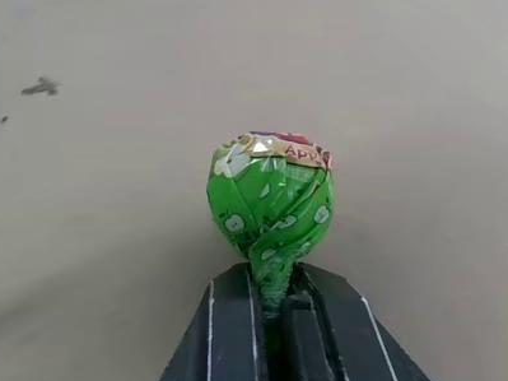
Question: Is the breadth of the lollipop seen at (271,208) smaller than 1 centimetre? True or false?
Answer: false

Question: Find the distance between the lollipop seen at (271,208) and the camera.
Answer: 3.4 inches

